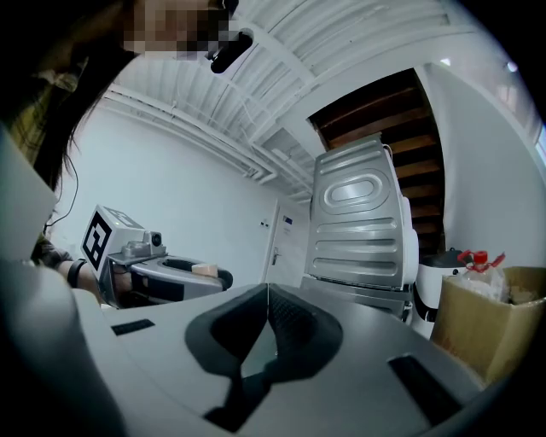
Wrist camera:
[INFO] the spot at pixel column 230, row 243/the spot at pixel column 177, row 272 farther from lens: the spot at pixel column 230, row 243
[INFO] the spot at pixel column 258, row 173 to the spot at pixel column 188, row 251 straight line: 5.1 ft
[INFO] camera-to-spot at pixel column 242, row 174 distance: 6.9 ft
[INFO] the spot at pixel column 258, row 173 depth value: 6.8 ft
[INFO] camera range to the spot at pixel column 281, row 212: 8.4 ft
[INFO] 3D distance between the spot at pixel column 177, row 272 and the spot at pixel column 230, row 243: 6.1 ft
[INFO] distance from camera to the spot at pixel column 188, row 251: 4.8 ft
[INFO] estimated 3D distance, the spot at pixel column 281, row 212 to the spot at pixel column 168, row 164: 6.8 ft
